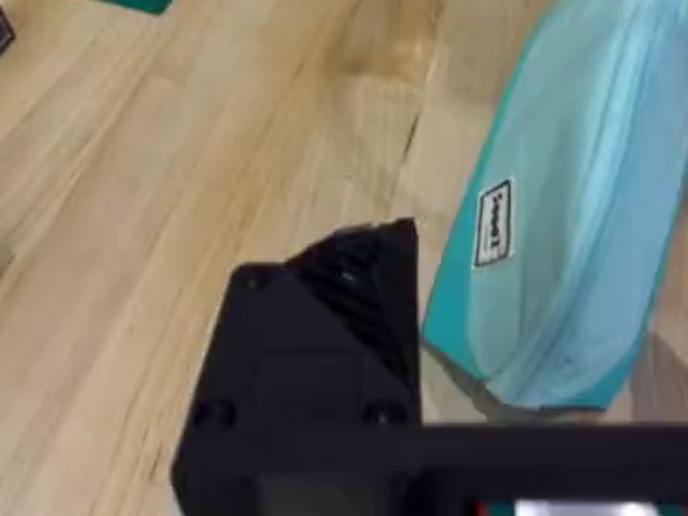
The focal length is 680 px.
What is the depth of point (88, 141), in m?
0.312
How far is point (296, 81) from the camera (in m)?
0.344
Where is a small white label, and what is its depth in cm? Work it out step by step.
Pixel: (494, 210)
Edge pixels: (492, 187), (492, 262)
Span in the image = 262 - 187 = 75 px
Real span ≈ 2.8 cm
Distance from the camera = focal length * real span / span in the image = 680 * 2.8 / 75 = 25.4 cm
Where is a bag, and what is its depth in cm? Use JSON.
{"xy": [548, 275], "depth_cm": 20.5}
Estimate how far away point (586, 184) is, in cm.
20.1
